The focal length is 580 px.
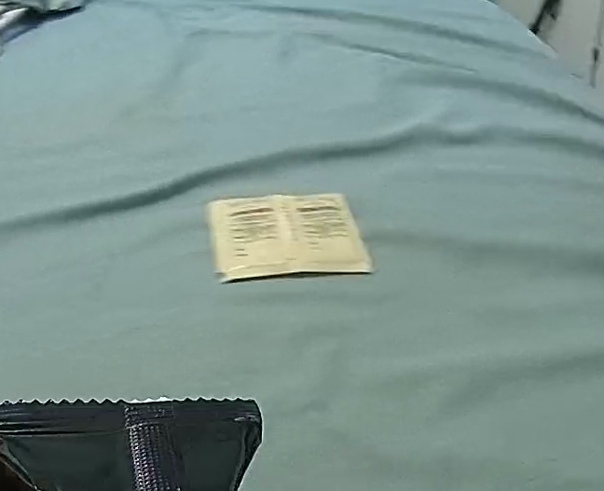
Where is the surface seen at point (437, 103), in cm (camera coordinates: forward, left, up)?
(53.5, -13.5, 13.8)

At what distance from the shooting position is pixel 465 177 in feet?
1.46

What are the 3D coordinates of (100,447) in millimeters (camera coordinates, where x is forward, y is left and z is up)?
(98, 37, -38)

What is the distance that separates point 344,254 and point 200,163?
13.4 centimetres

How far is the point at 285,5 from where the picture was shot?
72.8cm

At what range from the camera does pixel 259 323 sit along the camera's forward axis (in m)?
0.31

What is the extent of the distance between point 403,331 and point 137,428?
23.5 centimetres

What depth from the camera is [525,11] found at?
1598 mm

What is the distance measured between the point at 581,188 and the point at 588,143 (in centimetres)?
10.0

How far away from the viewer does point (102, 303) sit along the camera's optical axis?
0.31m

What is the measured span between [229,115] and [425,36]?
0.34 metres

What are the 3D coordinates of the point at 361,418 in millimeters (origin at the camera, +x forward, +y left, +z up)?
(275, -31, -83)

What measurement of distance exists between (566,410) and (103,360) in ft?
0.84

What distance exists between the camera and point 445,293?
0.35 meters

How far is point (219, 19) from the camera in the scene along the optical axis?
2.214 feet

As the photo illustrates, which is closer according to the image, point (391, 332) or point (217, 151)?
point (391, 332)

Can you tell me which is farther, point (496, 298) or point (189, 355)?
point (496, 298)

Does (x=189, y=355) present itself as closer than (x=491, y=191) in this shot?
Yes

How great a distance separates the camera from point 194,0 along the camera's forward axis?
0.73m

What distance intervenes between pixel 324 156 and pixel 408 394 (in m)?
0.21

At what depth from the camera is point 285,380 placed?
0.29m

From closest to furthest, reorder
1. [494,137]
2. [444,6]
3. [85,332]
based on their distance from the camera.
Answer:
1. [85,332]
2. [494,137]
3. [444,6]

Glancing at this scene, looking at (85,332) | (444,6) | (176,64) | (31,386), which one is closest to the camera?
(31,386)
